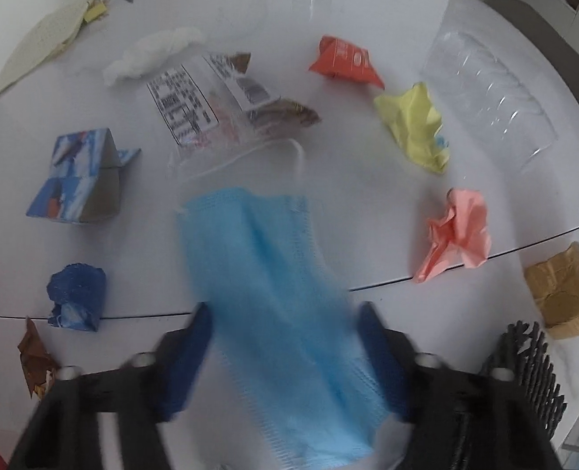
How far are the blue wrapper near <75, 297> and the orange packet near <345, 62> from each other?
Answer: About 230 mm
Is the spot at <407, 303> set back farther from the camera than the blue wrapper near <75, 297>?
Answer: Yes
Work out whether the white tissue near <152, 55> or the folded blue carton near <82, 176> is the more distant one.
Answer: The white tissue
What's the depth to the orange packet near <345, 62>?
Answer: About 173 mm
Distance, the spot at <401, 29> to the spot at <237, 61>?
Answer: About 211 mm
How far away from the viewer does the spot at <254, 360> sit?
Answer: About 116 mm
